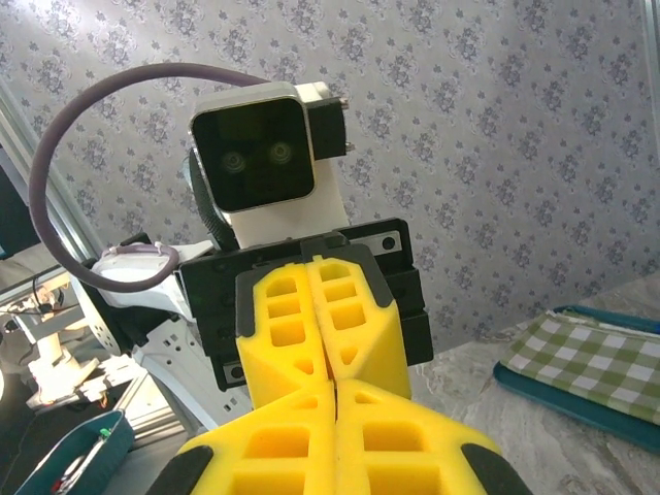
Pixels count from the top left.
Give the depth of point <443, 59> relative to the camera.
(A) 16 in
(B) 42 in
(C) 69 in
(D) 26 in

D

What's the camera depth reading for point <261, 400>?
(A) 9 in
(B) 13 in
(C) 7 in
(D) 5 in

D

Judging from the image, how far is point <424, 111> from point <261, 400>?
(A) 46 in
(B) 83 in
(C) 25 in

C

Which object lies further away from the lens, point <466, 337> or point <386, 147>?
(A) point <386, 147>
(B) point <466, 337>

B

Point <424, 111> is how far from the camera?
(A) 12 in
(B) 27 in

B

From the camera's point of view, which is nearer: point <431, 241> or point <585, 460>?
(A) point <431, 241>
(B) point <585, 460>

B

